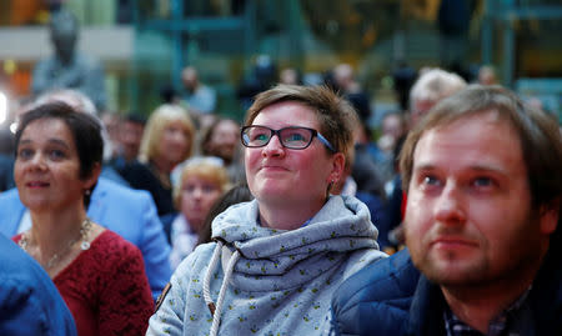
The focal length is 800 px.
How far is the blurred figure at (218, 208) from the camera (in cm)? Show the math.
Edges: (249, 190), (196, 244)
Real span ~ 32.2 cm
Span in the image = sqrt((249 - 196)**2 + (244 - 190)**2) = 76 px
Distance = focal length * real span / span in the image = 800 * 32.2 / 76 = 338.9 cm
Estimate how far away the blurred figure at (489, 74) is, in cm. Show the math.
Edges: (477, 76), (497, 76)
Real span ~ 19.0 cm
Span in the image = 497 - 477 = 20 px
Distance = focal length * real span / span in the image = 800 * 19.0 / 20 = 760.0 cm
